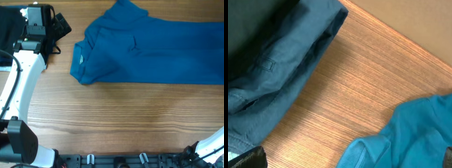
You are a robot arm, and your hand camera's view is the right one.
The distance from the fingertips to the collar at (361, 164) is 22 cm.
